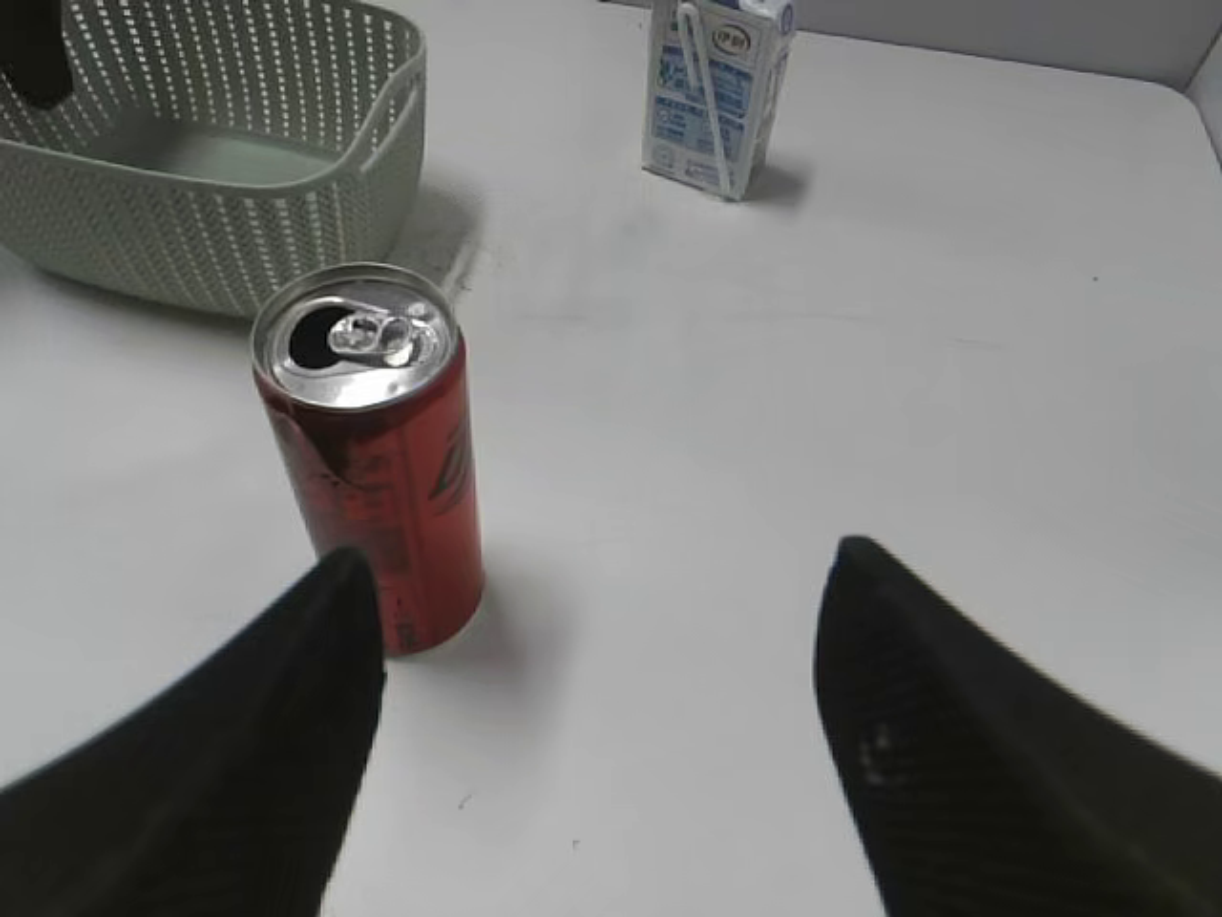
**Question:** To drag the basket near (235, 148) toward the middle of the image, which side of it do you hold, left or right?
**Answer:** right

**Question:** Placing a thin print of this photo face up on a lightbox and looking down, which side would the basket near (235, 148) appear on: right or left?
**Answer:** left

